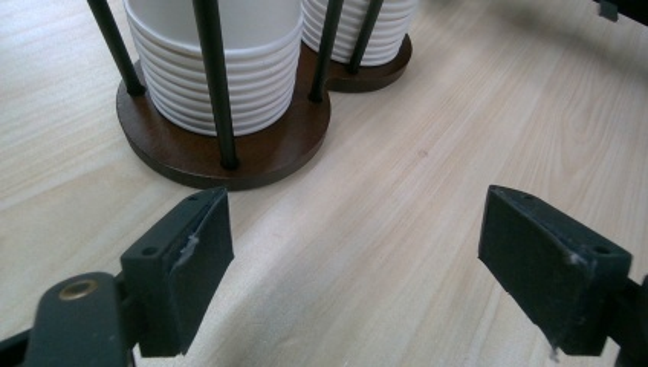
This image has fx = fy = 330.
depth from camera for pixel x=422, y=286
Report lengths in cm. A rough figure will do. 15 centimeters
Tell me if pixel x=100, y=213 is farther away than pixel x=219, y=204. yes
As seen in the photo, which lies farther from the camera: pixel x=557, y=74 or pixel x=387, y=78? pixel x=557, y=74
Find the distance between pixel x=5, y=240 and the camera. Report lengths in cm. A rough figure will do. 12 centimeters
